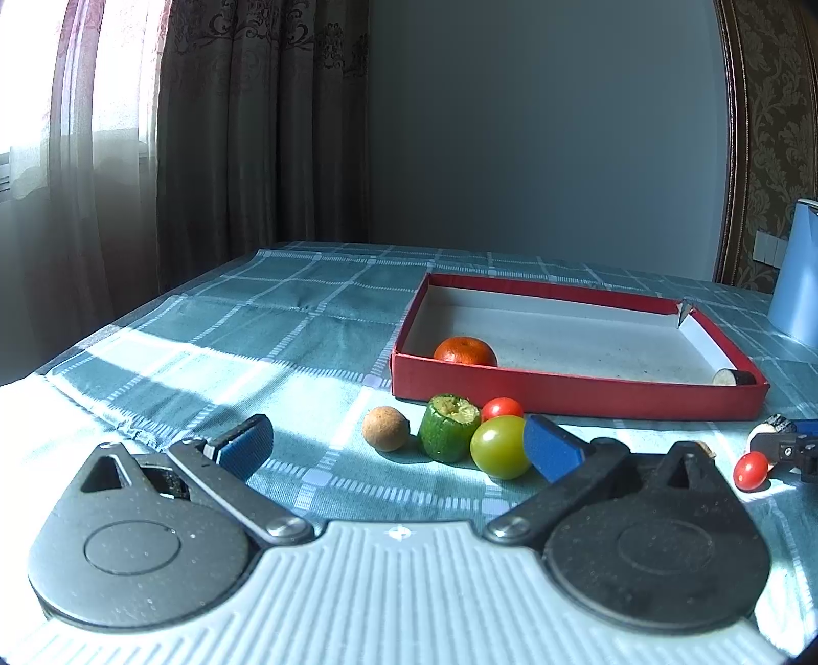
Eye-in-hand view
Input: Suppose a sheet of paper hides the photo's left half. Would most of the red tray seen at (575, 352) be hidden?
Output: no
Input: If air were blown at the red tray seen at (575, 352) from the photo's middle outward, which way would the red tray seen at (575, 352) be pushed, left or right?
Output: right
